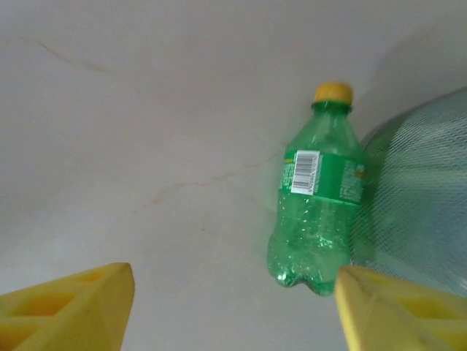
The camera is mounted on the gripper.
Prompt: On the screen, to get to the yellow cap at (x=338, y=91), which vertical direction does the green plastic bottle need to take?
Response: up

Prompt: To avoid a collision with the green plastic bottle, should the gripper sidestep left or right?
Response: left

Prompt: Is the gripper located left or right of the yellow cap at (x=338, y=91) in the camera view?
Response: left

